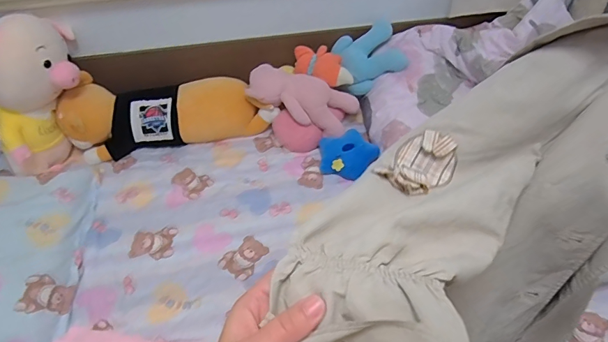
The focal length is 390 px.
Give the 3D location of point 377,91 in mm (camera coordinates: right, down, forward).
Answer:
(239, -257, 1280)

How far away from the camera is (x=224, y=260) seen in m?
0.998

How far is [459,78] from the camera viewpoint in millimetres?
1249

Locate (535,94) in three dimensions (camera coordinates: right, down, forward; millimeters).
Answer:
(223, -74, 379)

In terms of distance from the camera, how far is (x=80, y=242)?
1.048 m

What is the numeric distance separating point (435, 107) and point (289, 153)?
48.1cm

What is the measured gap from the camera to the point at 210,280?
0.991 m

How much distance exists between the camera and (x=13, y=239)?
98.8 centimetres

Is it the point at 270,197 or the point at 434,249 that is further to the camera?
the point at 270,197

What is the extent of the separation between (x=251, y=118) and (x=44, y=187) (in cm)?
61.9

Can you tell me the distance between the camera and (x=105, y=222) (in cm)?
110.2

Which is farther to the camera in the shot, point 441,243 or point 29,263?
point 29,263

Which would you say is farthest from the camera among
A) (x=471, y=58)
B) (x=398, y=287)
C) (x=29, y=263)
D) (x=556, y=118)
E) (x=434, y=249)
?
(x=471, y=58)

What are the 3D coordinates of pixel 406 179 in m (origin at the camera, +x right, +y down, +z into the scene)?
(0.098, 0.008, 0.377)

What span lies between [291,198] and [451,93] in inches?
23.96

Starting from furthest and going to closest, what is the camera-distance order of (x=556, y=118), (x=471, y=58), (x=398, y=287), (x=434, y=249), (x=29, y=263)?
(x=471, y=58) > (x=29, y=263) > (x=556, y=118) > (x=434, y=249) > (x=398, y=287)

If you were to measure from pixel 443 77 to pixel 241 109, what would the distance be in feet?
2.138

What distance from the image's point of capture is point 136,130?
1.235m

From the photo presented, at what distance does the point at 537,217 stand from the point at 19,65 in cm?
120.0

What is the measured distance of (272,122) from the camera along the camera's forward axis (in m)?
1.251

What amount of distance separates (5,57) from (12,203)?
1.234 feet

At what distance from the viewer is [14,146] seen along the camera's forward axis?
1105 mm

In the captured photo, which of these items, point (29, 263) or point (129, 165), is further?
point (129, 165)
